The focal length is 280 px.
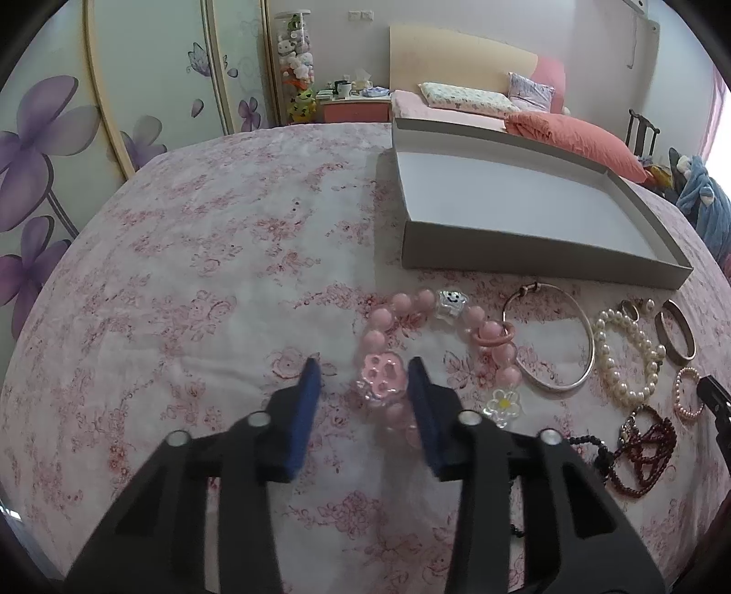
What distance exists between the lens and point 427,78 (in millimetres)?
1557

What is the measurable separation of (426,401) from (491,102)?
197.9 centimetres

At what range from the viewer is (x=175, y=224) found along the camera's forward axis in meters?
0.209

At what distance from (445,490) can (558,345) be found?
0.339 feet

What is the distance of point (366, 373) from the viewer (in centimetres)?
11.9

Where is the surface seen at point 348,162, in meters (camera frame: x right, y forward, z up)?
(-0.016, 0.262, 0.137)

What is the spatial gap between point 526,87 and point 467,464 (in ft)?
7.984

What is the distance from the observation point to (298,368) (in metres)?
0.129

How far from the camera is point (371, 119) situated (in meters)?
1.621

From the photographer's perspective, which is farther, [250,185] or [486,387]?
[250,185]

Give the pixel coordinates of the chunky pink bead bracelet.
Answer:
(381, 340)

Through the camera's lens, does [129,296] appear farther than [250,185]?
No

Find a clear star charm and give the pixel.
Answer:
(452, 301)

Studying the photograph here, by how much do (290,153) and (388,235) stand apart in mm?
185

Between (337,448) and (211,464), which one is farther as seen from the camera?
(337,448)

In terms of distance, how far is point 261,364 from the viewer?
0.426ft

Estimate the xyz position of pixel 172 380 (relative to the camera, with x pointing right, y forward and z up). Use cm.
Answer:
(-10.4, 12.1, -4.4)

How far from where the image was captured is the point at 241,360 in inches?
5.16

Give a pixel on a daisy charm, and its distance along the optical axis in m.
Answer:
(502,402), 0.116 m

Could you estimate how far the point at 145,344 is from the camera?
0.438ft
